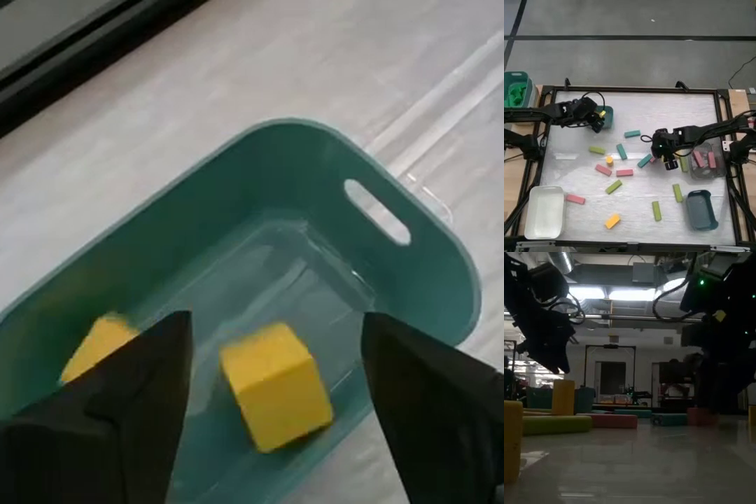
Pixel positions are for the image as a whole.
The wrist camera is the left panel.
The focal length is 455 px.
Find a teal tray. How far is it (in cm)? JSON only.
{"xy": [428, 266], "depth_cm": 16.5}
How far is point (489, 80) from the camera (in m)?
0.25
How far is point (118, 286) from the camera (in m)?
0.18
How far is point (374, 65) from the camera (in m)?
0.26
